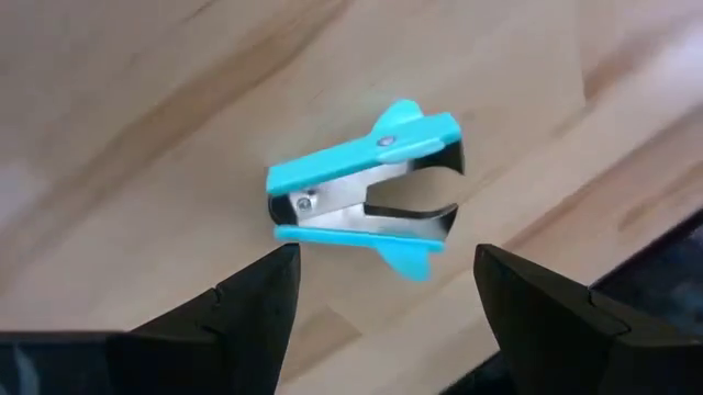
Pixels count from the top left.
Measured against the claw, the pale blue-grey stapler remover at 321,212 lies left.
